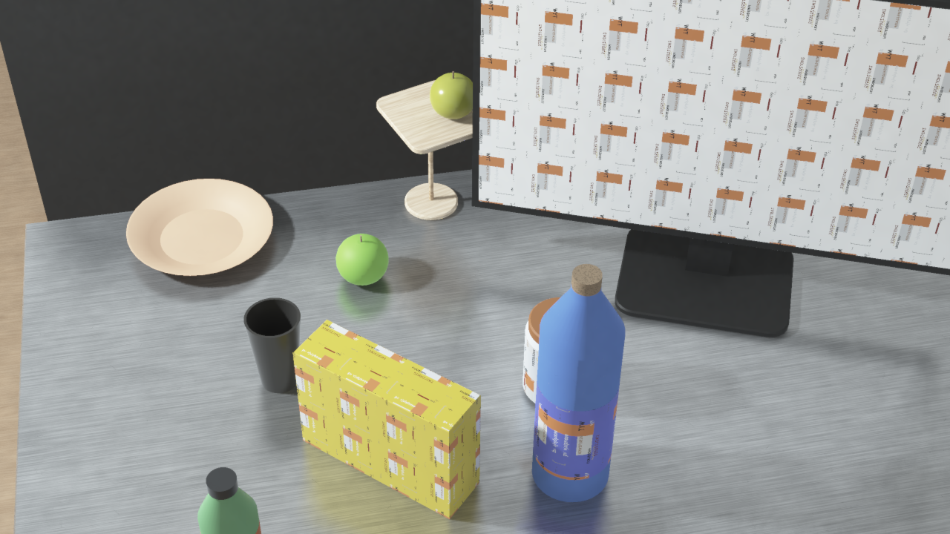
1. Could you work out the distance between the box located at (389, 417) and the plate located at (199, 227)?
About 0.53 m apart.
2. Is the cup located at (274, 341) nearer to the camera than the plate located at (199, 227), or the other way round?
The cup, it seems.
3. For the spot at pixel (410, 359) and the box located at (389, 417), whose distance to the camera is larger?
Farther: the spot at pixel (410, 359)
